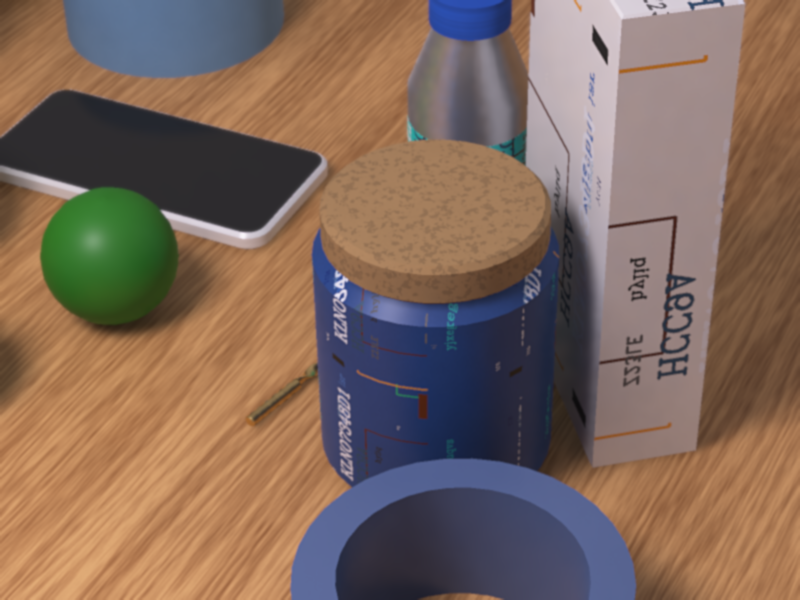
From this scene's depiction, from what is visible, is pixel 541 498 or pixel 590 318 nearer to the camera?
pixel 541 498

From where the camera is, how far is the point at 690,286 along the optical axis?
0.62 metres

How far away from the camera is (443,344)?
594 millimetres

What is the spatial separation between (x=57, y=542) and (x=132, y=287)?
10.9 cm

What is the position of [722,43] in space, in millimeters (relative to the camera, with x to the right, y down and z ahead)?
(97, -77, 566)

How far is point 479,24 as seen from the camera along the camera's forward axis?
66.3cm

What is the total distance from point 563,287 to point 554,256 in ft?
0.17

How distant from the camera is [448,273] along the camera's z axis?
582 millimetres

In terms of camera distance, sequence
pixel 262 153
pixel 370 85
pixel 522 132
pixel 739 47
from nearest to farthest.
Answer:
pixel 739 47
pixel 522 132
pixel 262 153
pixel 370 85

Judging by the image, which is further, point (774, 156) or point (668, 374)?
point (774, 156)

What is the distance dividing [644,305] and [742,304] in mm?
126

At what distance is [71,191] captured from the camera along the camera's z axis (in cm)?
79.4

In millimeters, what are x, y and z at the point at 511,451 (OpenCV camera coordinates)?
(38, 51, 634)

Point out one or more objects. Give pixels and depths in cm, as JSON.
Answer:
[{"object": "ball", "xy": [109, 256], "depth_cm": 69.7}]

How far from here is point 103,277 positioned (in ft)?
2.29

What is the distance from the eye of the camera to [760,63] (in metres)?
0.88

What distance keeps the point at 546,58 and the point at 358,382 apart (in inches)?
5.10

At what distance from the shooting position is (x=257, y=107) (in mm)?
856
